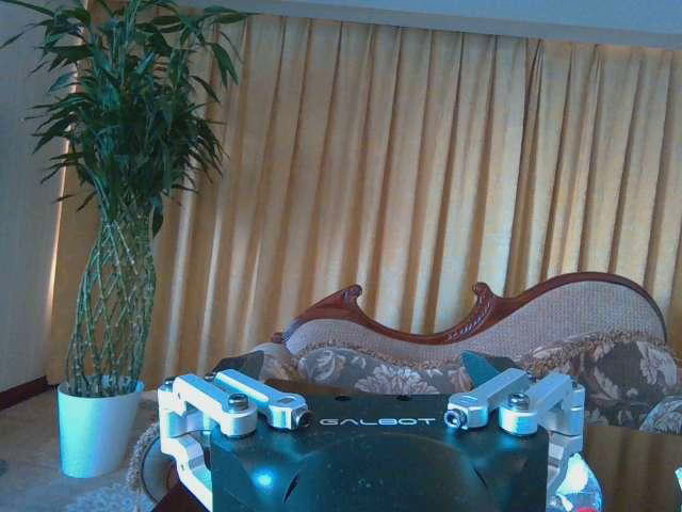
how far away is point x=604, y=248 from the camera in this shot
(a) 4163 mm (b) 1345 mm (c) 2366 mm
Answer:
c
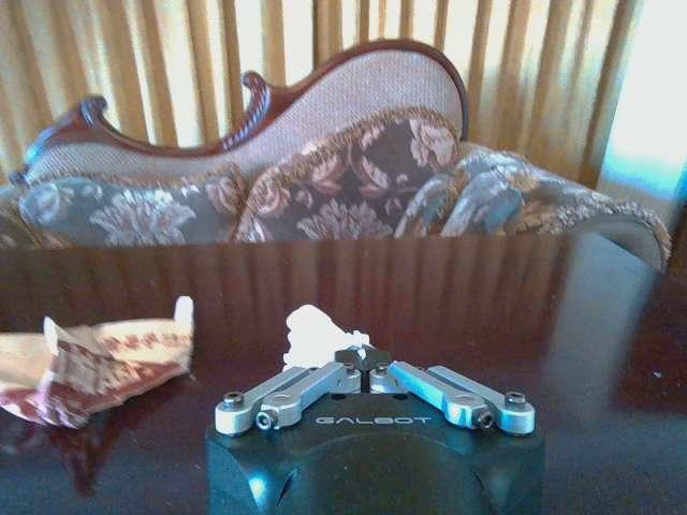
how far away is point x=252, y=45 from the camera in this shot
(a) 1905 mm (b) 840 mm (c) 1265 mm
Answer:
a
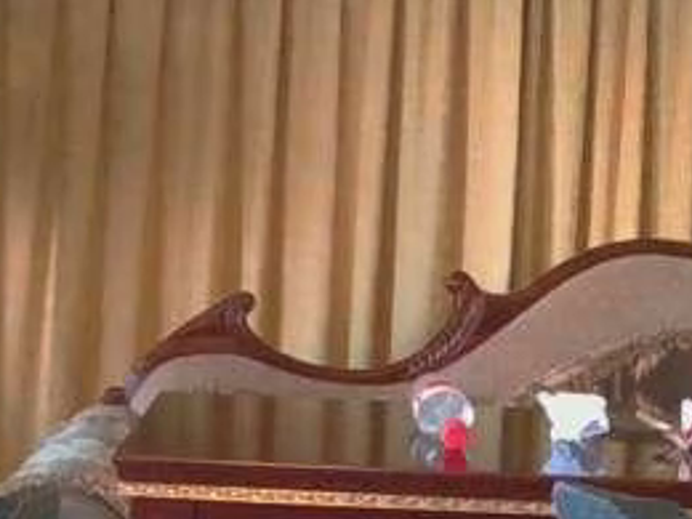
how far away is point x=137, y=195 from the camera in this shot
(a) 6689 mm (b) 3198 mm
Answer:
b
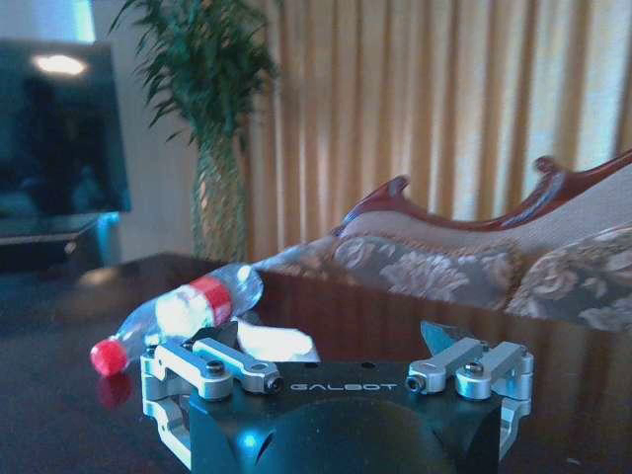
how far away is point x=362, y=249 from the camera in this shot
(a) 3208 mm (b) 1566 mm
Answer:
b
